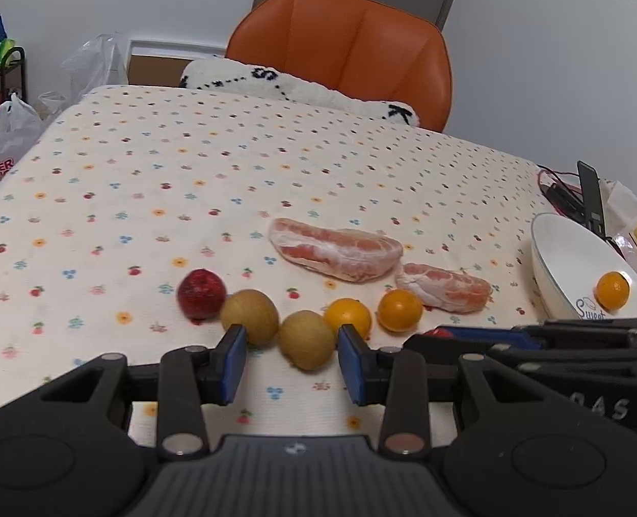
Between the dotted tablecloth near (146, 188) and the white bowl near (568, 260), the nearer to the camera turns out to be the dotted tablecloth.
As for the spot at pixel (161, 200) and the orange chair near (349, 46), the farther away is the orange chair near (349, 46).
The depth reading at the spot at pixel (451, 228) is 0.314 m.
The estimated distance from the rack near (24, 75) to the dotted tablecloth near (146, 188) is 1.655 m.
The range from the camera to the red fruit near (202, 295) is 0.171 m.
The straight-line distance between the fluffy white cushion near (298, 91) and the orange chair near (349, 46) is 0.188 m.
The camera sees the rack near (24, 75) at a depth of 1.145 m.
